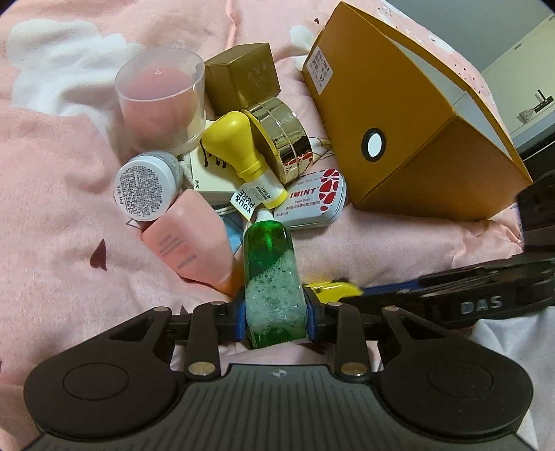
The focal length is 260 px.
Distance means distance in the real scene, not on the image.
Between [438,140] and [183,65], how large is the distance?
0.569 ft

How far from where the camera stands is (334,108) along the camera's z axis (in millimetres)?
230

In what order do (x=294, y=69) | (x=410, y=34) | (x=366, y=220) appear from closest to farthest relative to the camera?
(x=366, y=220)
(x=294, y=69)
(x=410, y=34)

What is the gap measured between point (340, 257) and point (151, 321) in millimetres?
140

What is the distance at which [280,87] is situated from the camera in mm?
253

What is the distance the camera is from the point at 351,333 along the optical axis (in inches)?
3.11

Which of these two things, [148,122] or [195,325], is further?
[148,122]

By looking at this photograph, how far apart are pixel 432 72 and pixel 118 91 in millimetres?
412

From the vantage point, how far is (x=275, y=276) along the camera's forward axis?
13.4 centimetres

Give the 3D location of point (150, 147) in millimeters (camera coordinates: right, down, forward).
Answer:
(-86, -56, 151)

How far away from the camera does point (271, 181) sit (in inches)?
7.85

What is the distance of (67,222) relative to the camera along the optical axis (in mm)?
93

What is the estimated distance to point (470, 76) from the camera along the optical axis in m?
0.771

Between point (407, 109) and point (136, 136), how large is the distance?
184 millimetres

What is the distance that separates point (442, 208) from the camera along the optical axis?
22.8 centimetres

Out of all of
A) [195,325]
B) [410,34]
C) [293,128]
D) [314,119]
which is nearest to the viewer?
[195,325]

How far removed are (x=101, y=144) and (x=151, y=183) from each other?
0.044 meters

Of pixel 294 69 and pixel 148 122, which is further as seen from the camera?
pixel 294 69

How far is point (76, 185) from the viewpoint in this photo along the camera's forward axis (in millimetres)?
102

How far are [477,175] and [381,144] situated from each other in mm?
100

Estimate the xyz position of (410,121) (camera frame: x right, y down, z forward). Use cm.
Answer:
(9.0, -7.5, 15.0)

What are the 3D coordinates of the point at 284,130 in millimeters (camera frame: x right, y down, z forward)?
(4, -73, 178)
